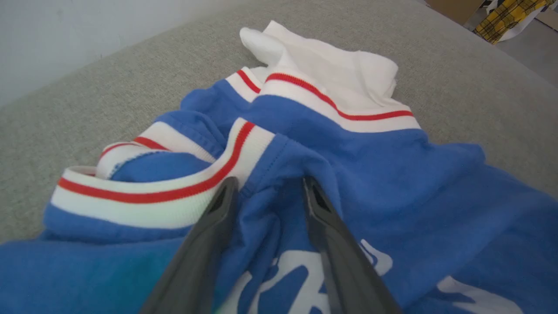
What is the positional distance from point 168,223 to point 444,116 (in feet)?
0.77

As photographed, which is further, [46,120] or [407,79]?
[407,79]

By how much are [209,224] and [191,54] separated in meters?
0.18

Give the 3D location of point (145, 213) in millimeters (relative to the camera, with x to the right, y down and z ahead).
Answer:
(-59, 28, 96)

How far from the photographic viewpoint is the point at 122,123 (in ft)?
0.48

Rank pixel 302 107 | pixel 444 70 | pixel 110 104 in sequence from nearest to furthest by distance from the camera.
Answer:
pixel 302 107 → pixel 110 104 → pixel 444 70

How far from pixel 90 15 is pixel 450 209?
39.8 centimetres

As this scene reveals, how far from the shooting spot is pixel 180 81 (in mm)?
177

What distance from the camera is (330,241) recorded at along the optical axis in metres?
0.07

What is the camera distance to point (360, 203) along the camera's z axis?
0.12 m

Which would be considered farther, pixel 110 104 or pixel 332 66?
pixel 332 66

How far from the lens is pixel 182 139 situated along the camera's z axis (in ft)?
0.43

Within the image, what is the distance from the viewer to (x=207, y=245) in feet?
0.23

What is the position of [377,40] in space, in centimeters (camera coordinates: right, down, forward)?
(11.9, -13.3, 25.5)

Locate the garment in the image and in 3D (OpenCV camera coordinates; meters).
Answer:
(383, 174), at (0.067, 0.015, 0.137)

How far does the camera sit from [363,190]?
12.9 cm

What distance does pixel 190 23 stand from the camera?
0.23m

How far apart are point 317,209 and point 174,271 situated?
0.171 feet
